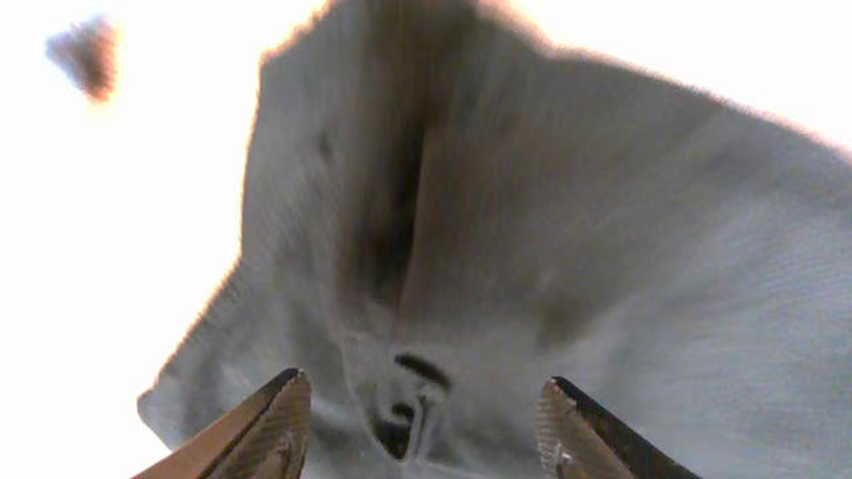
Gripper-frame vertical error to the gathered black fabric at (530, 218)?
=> Move 2.1 cm up.
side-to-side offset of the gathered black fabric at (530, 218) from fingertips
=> I'd say 3.2 cm right.
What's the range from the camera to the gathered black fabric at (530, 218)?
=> 13.0 cm.
